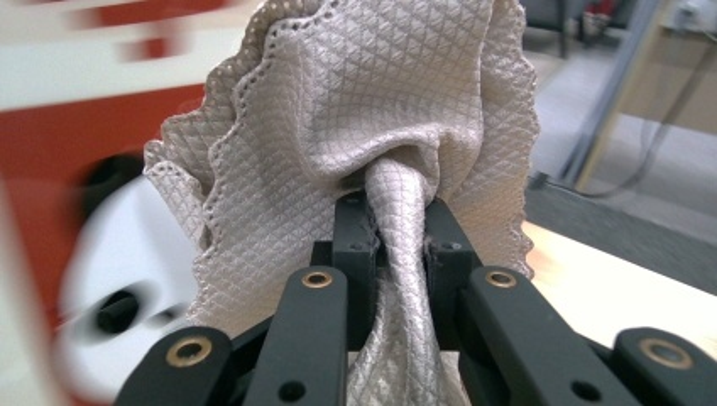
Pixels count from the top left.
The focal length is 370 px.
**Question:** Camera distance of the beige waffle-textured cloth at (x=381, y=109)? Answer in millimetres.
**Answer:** It's roughly 89 mm from the lens.

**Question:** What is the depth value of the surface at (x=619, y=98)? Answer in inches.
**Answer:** That's 45.4 in.

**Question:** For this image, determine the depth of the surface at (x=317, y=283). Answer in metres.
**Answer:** Approximately 0.071 m.

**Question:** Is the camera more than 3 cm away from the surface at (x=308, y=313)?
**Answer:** yep

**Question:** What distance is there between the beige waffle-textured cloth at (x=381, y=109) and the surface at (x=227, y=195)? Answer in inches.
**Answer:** Roughly 1.7 in in a straight line.

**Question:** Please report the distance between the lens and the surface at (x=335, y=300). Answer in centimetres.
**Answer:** 6.5 cm from the camera.

